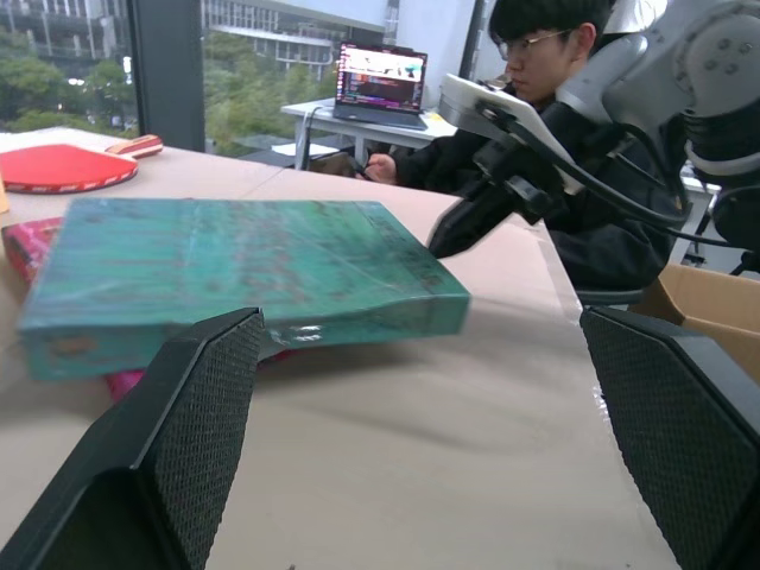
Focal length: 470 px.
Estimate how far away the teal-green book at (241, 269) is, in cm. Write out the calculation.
True size ≈ 24.3 cm
Opposite edges: (30, 294), (425, 248)
Apparent size = √((425 − 30)² + (294 − 248)²) = 398 px
Distance = focal length × true size ÷ apparent size = 470 × 24.3 ÷ 398 = 28.7 cm
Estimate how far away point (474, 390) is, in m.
0.299
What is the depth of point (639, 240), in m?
0.824
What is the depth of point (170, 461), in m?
0.061
